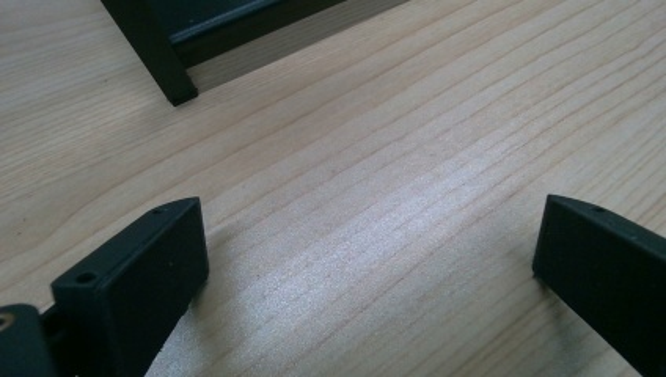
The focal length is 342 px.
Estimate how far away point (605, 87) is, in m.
0.124
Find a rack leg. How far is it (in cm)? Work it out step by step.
Position in the image: (156, 60)
Endpoints: (139, 55), (166, 36)
Apparent span = √((166 - 139)² + (55 - 36)²) = 33 px
Real span ≈ 1.0 cm
Depth = focal length × real span / apparent span = 342 × 1.0 / 33 = 10.4 cm
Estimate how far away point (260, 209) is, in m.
0.104
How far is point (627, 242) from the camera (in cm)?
6.2
